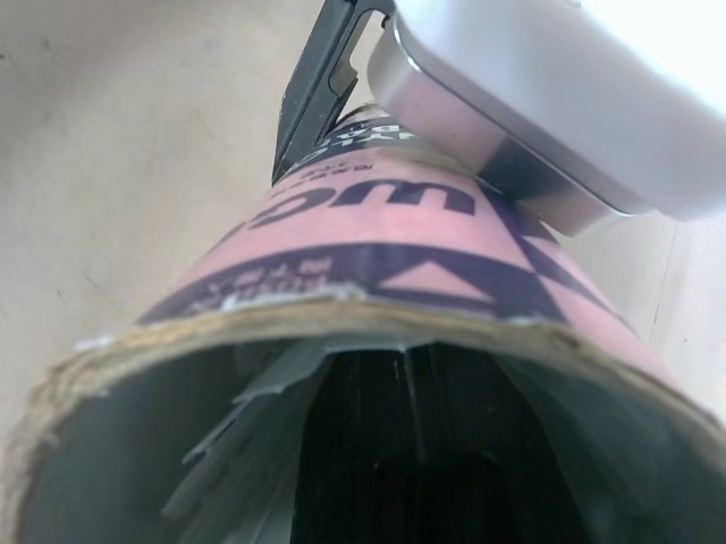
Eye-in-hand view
- What's the 3D distance the point at (634, 292) to the point at (489, 136)? (in millimeters) A rough figure will do.
- approximately 207 mm
- the point at (634, 292) further from lens than the point at (577, 194)
Return a boolean.
- true
- How far is the point at (98, 65) from where the picture was taken? (in millimeters) A rough figure will do.
- approximately 155 mm
- Compute the depth of the point at (69, 290) in camera coordinates. (in millimeters) A rough figure will do.
- approximately 148 mm
- How much more distant than the point at (709, 111) is the point at (101, 202)? (in millimeters) A rough figure will do.
- approximately 109 mm
